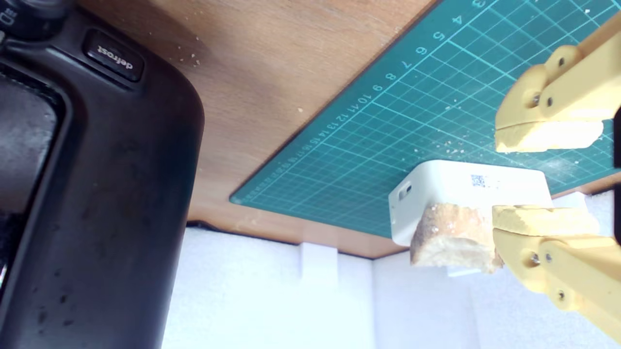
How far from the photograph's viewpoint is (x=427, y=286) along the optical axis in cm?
61.0

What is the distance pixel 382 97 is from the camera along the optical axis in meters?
0.289

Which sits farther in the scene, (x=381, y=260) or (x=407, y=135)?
(x=381, y=260)

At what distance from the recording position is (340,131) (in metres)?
0.335

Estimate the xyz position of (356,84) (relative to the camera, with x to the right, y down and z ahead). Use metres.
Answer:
(0.044, -0.073, 0.278)

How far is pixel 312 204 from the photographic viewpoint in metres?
0.493

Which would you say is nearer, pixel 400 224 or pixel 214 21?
pixel 214 21

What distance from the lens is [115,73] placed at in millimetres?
189

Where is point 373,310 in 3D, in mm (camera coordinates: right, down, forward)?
(140, 252, 690)

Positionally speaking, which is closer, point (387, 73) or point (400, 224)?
point (387, 73)

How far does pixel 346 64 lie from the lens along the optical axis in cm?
26.2

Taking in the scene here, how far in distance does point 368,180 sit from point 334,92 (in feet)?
0.517

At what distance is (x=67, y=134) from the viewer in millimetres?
163

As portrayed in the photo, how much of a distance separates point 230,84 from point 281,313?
16.87 inches

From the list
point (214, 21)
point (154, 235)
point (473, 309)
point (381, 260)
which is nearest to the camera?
point (154, 235)

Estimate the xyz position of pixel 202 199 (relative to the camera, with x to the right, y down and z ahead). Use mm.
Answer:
(-135, 28, 498)

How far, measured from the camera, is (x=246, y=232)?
0.617 meters

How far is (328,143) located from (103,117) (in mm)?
215

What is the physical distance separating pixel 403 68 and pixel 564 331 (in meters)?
0.392

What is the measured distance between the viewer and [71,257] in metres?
0.155

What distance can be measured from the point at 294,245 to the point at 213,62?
0.449m

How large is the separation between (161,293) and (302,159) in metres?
0.221

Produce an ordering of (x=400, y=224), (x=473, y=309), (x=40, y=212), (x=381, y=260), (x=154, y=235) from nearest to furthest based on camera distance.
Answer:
(x=40, y=212) < (x=154, y=235) < (x=400, y=224) < (x=473, y=309) < (x=381, y=260)
